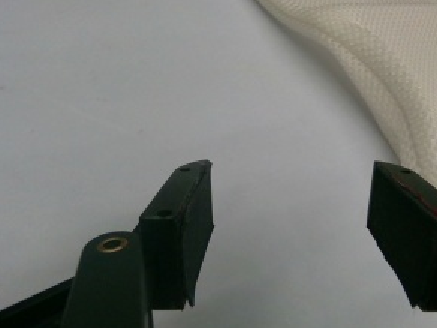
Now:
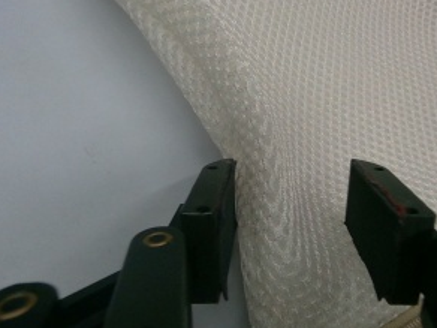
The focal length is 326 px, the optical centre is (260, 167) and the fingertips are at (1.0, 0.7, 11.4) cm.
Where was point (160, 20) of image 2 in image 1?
[343, 44]
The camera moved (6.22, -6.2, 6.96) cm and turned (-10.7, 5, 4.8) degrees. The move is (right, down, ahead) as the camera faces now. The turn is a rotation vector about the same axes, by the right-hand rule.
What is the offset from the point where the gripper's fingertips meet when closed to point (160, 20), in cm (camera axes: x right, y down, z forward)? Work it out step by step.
Same point in image 1: (343, 44)
Lens distortion: small
Corrected for the turn = (343, 44) rotated by (10.7, -5, -4.8) degrees = (306, -35)
Disparity in x = 306 - 160 = 146 px
Pixels from centre = 306 - 260 = 46 px
Depth = (focal length * move right - pixels from centre * move ahead) / disparity = (326 * 6.22 - 46 * 6.96) / 146 = (2027.72 - 320.16) / 146 = 1707.56 / 146 = 11.7 cm
Right of the camera = (x - centre x) * depth / focal length = (160 - 260) * 11.7 / 326 = -3.6 cm
Down from the camera = (y - centre y) * depth / focal length = (20 - 167) * 11.7 / 326 = -5.3 cm
From the fingertips = (right, down, depth) - fingertips = (-3.6, -5.3, 11.7) - (1.0, 0.7, 11.4) = (-4.6, -6.0, 0.3) cm
Between the fingers? no
